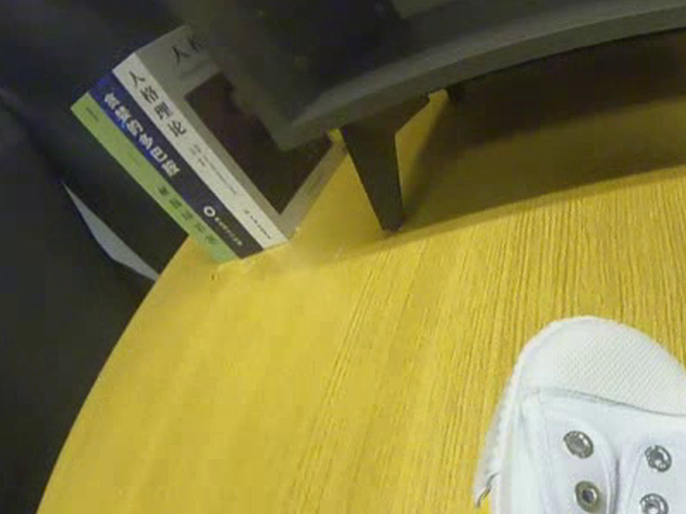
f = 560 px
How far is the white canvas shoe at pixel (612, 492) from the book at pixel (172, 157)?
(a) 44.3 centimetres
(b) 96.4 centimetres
(a) 44.3 centimetres
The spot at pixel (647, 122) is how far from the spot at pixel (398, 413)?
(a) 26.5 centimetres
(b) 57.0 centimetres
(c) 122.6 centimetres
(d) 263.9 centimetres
(a) 26.5 centimetres
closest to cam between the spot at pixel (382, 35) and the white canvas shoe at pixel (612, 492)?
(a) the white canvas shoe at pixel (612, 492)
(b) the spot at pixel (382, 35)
(a) the white canvas shoe at pixel (612, 492)
